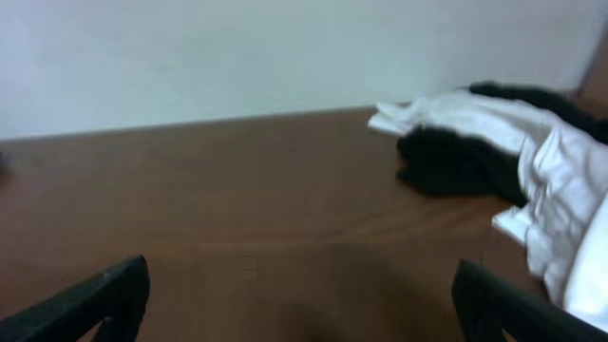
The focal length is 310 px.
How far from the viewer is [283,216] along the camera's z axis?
0.359 metres

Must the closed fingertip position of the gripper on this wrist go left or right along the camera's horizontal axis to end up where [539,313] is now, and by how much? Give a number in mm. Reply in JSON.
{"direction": "right", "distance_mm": 49}

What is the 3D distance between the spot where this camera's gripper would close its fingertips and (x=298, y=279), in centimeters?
20.1

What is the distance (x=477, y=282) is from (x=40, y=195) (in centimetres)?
54.7

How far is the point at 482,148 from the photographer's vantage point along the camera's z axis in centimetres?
37.4

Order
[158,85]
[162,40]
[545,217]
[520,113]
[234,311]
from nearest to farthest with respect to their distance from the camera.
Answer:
[234,311] → [545,217] → [520,113] → [162,40] → [158,85]

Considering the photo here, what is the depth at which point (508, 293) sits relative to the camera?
0.072 metres

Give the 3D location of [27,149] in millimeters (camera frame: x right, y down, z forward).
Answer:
(-508, -37, 565)

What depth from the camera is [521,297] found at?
6.9 cm

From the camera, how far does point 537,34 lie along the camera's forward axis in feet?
1.764

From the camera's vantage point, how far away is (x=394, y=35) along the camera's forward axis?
53.2 cm

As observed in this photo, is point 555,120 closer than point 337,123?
Yes

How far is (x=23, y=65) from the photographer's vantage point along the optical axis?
1.771 ft

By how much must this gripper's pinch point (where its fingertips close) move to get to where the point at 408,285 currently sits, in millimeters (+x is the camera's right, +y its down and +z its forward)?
(95, 67, 176)

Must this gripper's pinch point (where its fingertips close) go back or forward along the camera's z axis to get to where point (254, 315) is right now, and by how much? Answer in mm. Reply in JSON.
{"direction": "forward", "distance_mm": 163}

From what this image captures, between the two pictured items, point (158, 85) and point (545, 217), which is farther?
point (158, 85)

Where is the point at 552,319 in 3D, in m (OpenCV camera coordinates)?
(0.050, 0.030, 0.061)

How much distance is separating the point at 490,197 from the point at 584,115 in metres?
0.190

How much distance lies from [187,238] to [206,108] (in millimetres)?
326

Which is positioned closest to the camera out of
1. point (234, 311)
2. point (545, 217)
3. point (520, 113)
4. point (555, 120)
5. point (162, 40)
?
point (234, 311)

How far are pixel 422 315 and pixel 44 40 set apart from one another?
687 mm

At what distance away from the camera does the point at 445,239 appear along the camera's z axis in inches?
12.20

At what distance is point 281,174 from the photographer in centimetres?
43.2

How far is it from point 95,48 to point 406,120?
0.543 m

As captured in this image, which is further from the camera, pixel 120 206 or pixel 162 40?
pixel 162 40

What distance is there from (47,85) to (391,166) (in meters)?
0.624

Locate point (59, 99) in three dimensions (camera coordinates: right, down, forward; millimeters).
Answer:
(-456, -133, 575)
